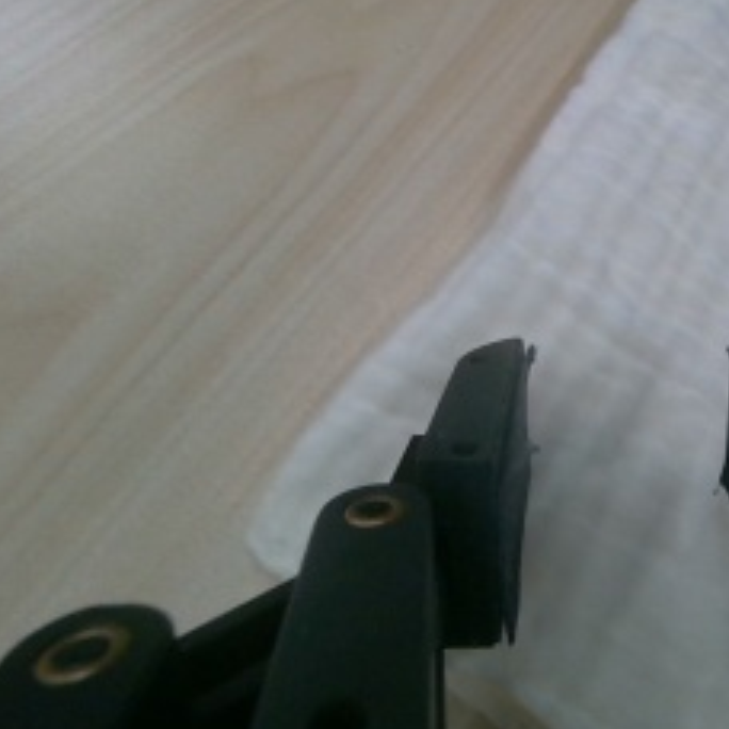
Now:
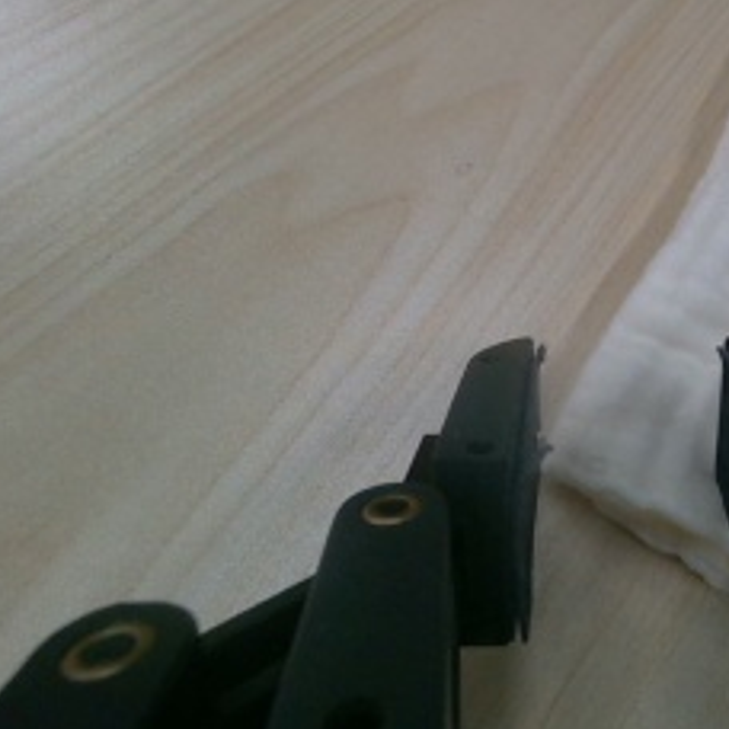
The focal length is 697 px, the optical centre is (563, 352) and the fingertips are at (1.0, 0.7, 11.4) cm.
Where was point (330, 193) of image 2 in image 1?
[291, 70]
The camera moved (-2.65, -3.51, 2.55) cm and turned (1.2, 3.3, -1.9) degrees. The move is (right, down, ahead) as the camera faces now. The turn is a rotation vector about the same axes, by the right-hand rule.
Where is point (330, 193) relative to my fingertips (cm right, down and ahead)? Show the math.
Same point in image 1: (291, 70)
Lens distortion: small
Without the rotation = (291, 70) rotated by (-1.2, -3.3, 1.9) degrees = (256, 71)
Parallax in y = 71 - 193 = -122 px
Pixels from centre = 71 - 352 = -281 px
Depth = (focal length × move down - pixels from centre × move ahead) / parallax = (697 × (-3.51) - (-281) × 2.55) / (-122) = (-2446.47 - (-716.55)) / (-122) = -1729.92 / (-122) = 14.2 cm
Right of the camera = (x - centre x) × depth / focal length = (330 - 563) × 14.2 / 697 = -4.7 cm
Down from the camera = (y - centre y) × depth / focal length = (193 - 352) × 14.2 / 697 = -3.2 cm
From the fingertips = (right, down, depth) - fingertips = (-4.7, -3.2, 14.2) - (1.0, 0.7, 11.4) = (-5.7, -3.9, 2.8) cm
Is that point where the fingertips would close? no
